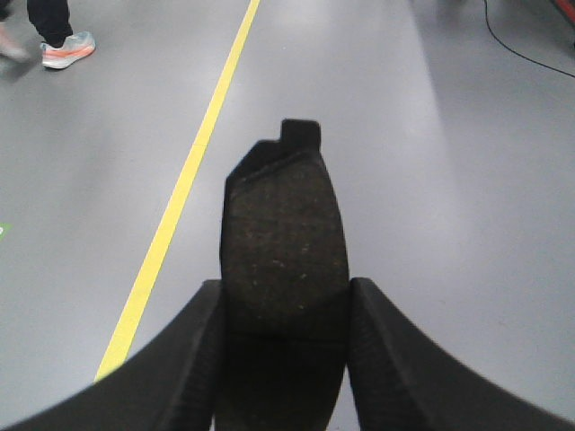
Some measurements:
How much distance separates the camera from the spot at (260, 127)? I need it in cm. 185.1 cm
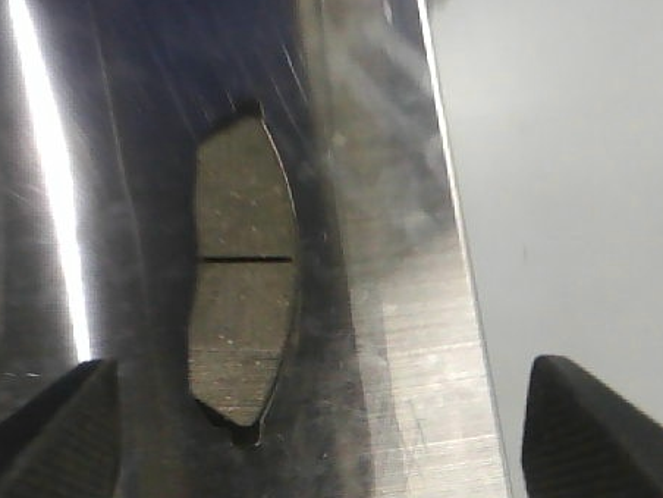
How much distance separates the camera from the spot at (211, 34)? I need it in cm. 26.0 cm
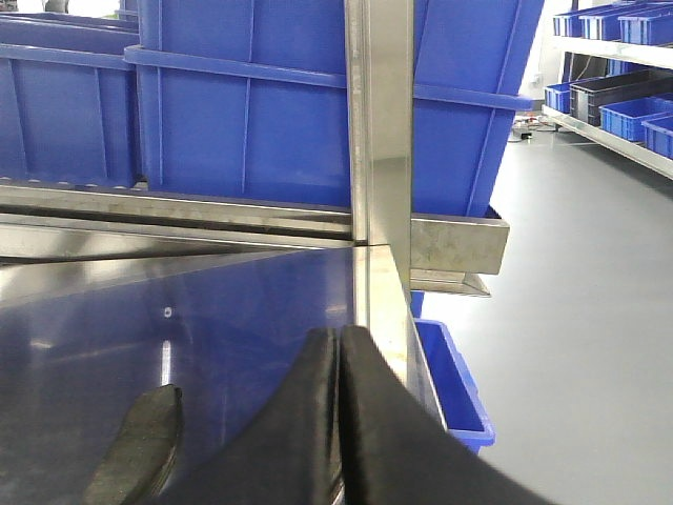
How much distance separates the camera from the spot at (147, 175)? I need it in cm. 65.0 cm
